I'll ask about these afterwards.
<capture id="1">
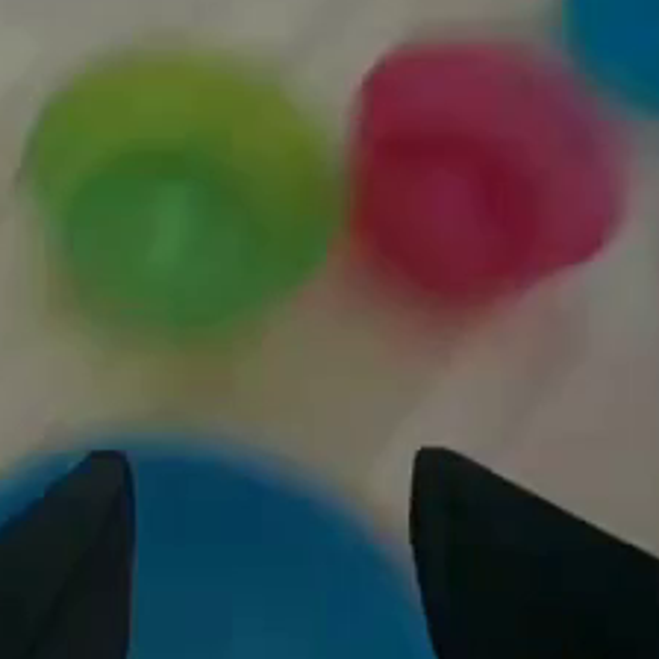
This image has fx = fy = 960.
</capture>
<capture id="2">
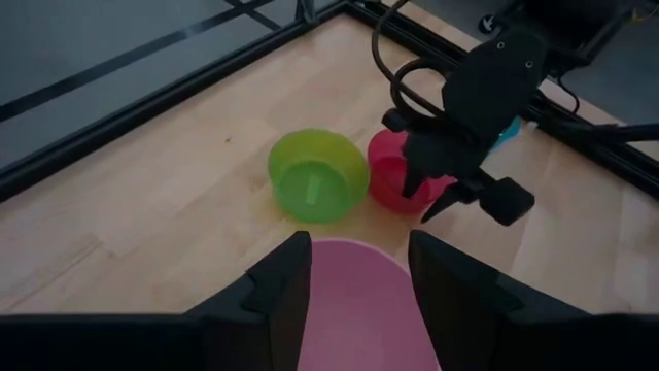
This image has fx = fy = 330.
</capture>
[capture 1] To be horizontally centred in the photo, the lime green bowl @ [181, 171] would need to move right.
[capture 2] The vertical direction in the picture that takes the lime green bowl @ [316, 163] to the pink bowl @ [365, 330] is down.
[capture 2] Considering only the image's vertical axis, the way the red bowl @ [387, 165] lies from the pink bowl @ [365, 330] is up.
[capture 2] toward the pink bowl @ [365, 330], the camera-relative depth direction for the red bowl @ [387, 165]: closer
